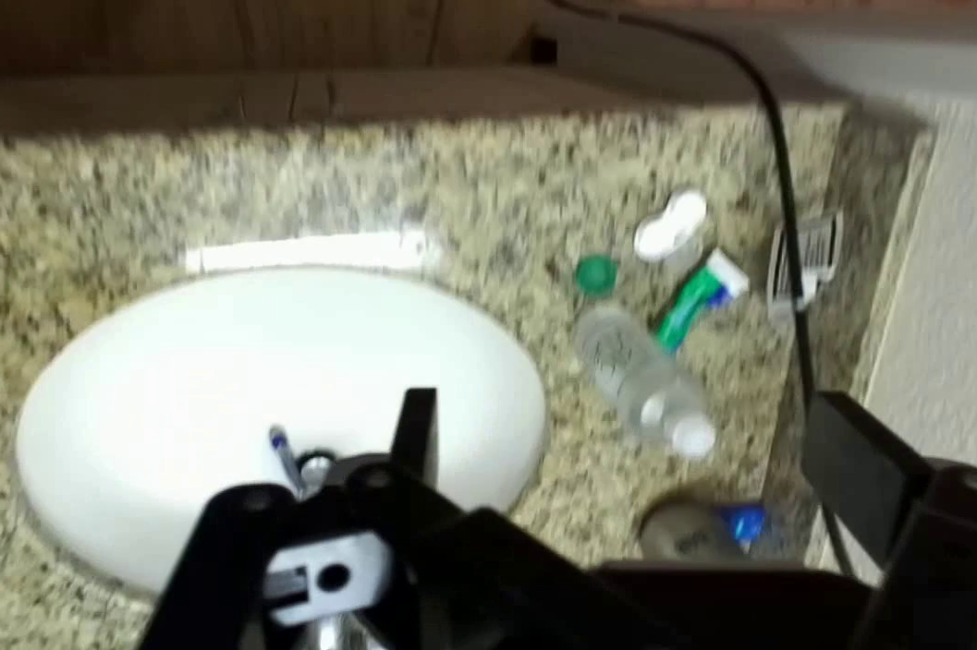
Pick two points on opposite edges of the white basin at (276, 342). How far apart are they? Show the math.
Actual size: about 40.7 cm
Edge pixels: (17, 473), (529, 355)
Size in pixels = sqrt((529 - 17)^2 + (473 - 355)^2) = 525 px
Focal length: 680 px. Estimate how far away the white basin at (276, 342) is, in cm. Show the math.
Depth = focal length * actual size / size in pixels = 680 * 40.7 / 525 = 52.7 cm
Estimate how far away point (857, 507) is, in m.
0.138
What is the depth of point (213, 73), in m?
1.241
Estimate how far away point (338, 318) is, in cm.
54.2
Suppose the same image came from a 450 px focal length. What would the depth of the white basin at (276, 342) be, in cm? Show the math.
Depth = focal length * actual size / size in pixels = 450 * 40.7 / 525 = 34.9 cm
